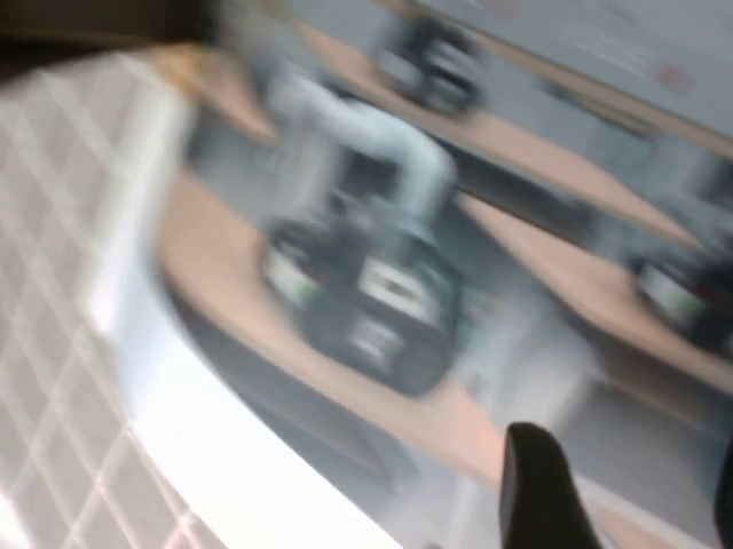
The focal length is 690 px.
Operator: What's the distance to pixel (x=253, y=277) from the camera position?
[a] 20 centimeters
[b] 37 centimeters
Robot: [a]
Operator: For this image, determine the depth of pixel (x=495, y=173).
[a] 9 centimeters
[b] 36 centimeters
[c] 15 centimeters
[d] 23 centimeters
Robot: [c]
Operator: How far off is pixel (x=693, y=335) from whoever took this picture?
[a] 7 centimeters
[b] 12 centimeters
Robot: [b]
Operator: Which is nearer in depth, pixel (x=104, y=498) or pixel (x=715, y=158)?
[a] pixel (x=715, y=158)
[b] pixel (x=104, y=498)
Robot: [a]
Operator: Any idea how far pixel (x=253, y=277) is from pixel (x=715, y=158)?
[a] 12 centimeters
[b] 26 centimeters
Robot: [a]
